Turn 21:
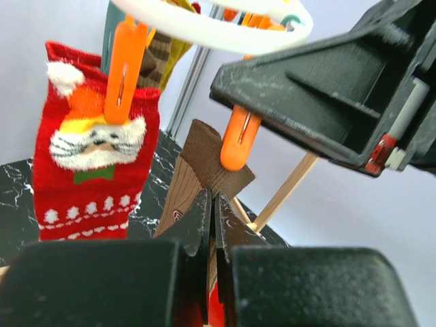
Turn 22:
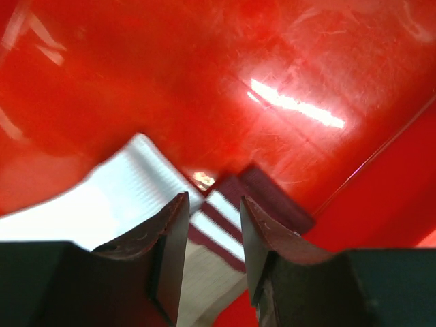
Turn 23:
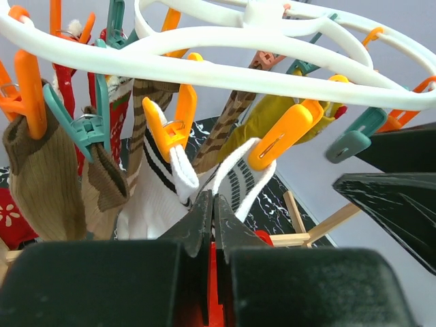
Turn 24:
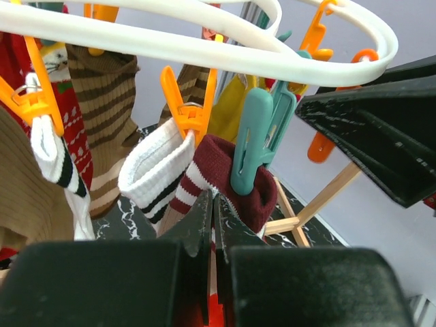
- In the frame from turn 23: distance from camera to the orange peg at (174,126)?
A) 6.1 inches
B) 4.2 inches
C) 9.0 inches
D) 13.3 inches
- A) 6.1 inches
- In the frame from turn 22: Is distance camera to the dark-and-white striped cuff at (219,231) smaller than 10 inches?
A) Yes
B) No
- A) Yes
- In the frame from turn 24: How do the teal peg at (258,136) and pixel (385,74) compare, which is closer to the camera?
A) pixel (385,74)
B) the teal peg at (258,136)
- B) the teal peg at (258,136)
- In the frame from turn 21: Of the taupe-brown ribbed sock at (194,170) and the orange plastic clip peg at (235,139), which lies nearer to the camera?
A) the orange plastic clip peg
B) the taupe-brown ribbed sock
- A) the orange plastic clip peg
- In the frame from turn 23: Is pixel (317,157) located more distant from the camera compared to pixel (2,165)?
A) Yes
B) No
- A) Yes
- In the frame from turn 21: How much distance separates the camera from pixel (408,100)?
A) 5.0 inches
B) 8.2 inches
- A) 5.0 inches
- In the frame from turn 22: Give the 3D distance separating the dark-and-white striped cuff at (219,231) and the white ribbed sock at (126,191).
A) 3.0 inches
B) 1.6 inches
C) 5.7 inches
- A) 3.0 inches
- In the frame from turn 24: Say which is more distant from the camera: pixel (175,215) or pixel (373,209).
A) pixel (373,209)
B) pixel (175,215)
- A) pixel (373,209)
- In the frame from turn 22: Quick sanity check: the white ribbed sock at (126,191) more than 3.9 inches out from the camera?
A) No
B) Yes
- B) Yes
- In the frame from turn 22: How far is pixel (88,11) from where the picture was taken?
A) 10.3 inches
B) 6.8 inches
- B) 6.8 inches
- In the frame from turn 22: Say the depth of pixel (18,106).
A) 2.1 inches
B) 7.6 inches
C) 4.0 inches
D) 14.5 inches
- B) 7.6 inches
